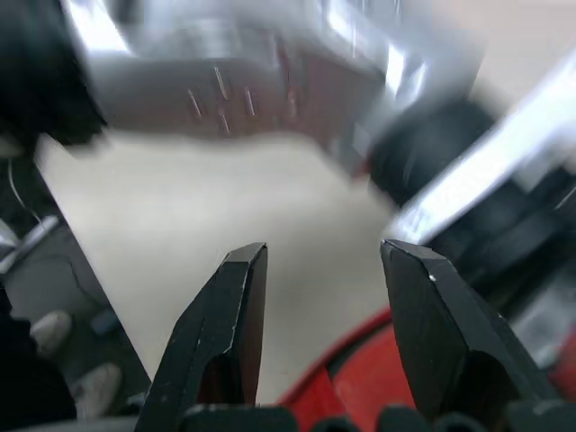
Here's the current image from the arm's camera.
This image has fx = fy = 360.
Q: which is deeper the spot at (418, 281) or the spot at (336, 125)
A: the spot at (336, 125)
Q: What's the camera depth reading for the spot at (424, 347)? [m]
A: 0.072 meters
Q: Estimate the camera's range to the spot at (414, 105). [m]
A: 0.116 meters
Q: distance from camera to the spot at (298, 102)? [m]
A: 0.121 meters
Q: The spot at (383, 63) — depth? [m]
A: 0.114 meters
